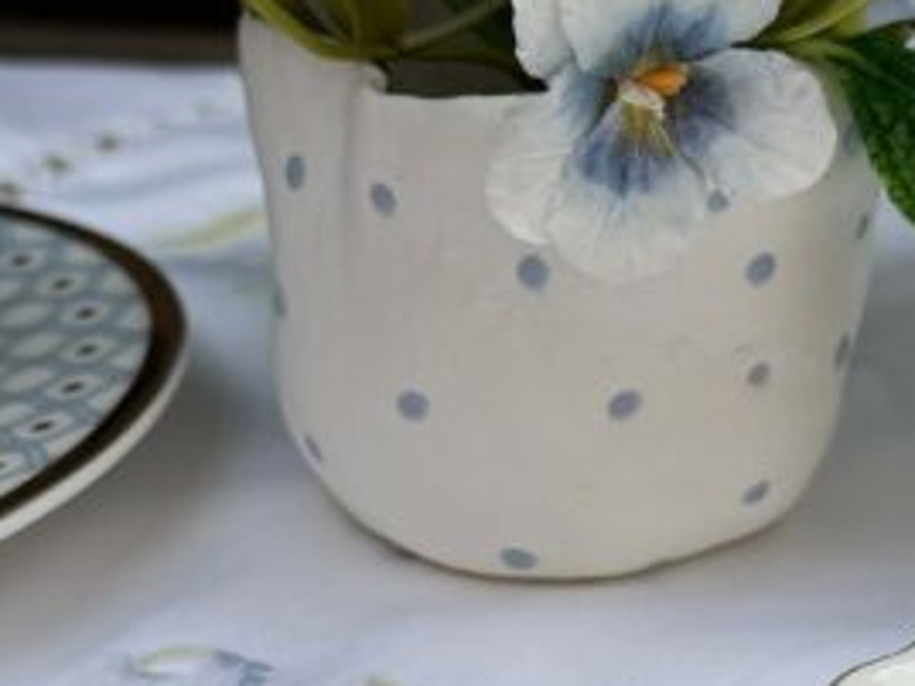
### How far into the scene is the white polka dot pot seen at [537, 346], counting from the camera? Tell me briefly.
It's about 24.3 inches away.

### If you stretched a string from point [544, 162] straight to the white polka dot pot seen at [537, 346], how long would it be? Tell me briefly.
Approximately 1.9 inches.

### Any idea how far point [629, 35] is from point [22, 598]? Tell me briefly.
I get 5.3 inches.

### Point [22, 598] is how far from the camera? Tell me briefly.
It's roughly 25.5 inches from the lens.

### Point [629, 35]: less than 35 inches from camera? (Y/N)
Y

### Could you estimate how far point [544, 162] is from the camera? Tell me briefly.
Maybe 22.7 inches.

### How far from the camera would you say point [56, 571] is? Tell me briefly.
I'd say 25.8 inches.

